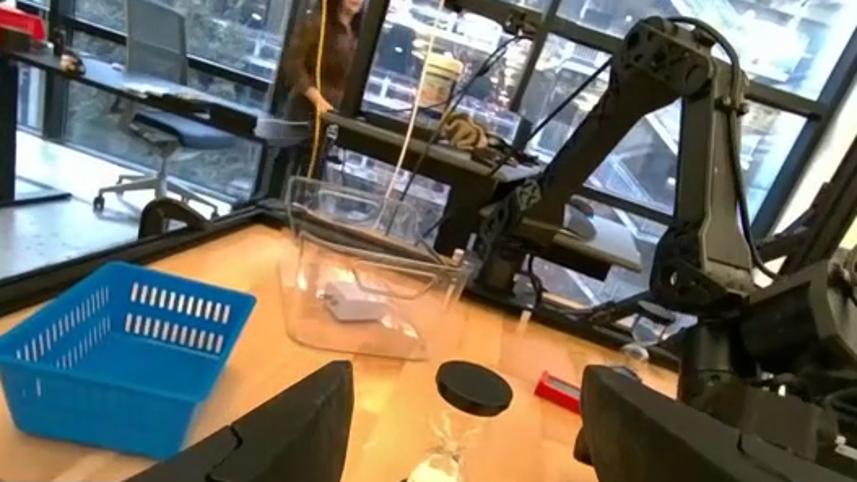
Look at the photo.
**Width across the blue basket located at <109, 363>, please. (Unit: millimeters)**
About 136 millimeters

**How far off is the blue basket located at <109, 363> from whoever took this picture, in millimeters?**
About 376 millimeters

